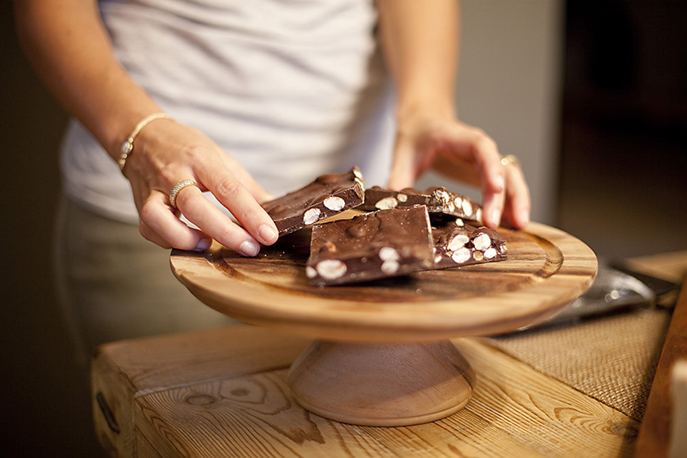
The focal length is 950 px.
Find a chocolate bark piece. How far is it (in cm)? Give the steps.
Location: (370, 246)
Edge pixels: (307, 263), (431, 233)
Apparent size = √((431 - 307)² + (263 - 233)²) = 128 px
True size ≈ 8.5 cm
Depth = focal length · true size / apparent size = 950 · 8.5 / 128 = 63.1 cm
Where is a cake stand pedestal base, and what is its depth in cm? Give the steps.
Location: (381, 382)
Edge pixels: (288, 380), (473, 382)
Apparent size = √((473 - 288)² + (382 - 380)²) = 185 px
True size ≈ 12.8 cm
Depth = focal length · true size / apparent size = 950 · 12.8 / 185 = 65.7 cm
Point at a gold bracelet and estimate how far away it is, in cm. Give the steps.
Location: (133, 134)
Edge pixels: (119, 163), (158, 112)
Apparent size = √((158 - 119)² + (163 - 112)²) = 64 px
True size ≈ 5.2 cm
Depth = focal length · true size / apparent size = 950 · 5.2 / 64 = 77.2 cm
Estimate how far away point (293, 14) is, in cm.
96.1
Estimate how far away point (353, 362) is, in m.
0.655
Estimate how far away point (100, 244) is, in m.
0.958
